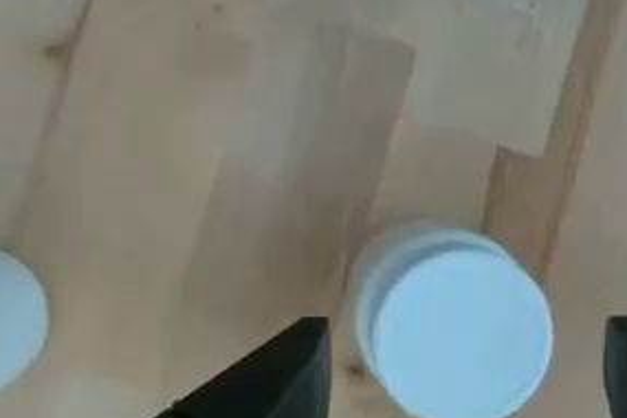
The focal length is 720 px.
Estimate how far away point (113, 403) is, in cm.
19.9
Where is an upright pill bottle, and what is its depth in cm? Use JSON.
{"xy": [454, 328], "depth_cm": 13.4}
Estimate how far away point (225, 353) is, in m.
0.20
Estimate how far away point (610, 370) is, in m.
0.10
